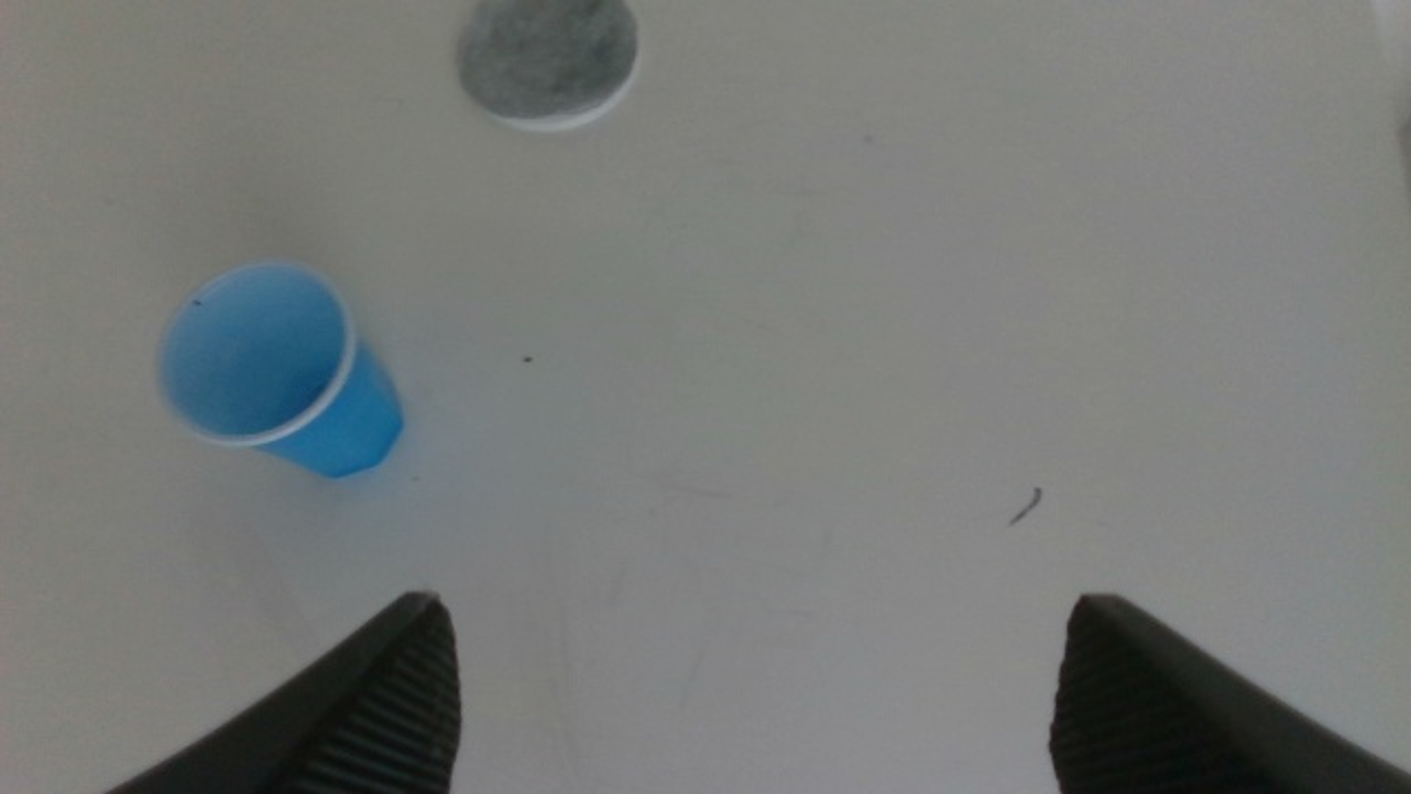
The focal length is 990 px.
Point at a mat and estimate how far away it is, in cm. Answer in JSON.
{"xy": [547, 56], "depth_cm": 48.2}
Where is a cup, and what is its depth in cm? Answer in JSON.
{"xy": [278, 367], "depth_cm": 39.8}
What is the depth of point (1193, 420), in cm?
38.5
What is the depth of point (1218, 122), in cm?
43.5
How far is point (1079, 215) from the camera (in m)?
0.425
